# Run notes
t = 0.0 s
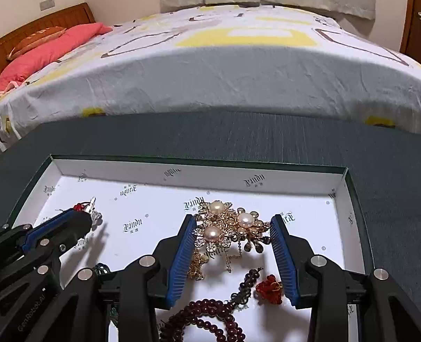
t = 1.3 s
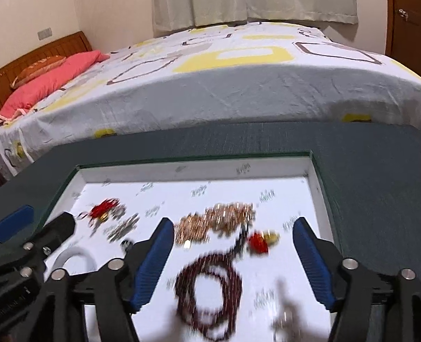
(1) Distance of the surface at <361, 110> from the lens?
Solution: 330 mm
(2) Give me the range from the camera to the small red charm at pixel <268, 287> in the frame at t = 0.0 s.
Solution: 117 mm
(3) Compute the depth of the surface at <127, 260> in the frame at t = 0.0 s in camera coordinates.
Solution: 154 mm
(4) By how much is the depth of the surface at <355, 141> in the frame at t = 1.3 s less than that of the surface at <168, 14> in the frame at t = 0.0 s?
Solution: 969 mm
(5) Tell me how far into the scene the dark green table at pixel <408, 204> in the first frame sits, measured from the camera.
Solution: 153 mm
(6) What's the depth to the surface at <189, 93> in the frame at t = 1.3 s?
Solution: 399 mm
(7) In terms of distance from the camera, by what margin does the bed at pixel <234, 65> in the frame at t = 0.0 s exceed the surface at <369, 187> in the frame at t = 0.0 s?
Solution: 121 mm
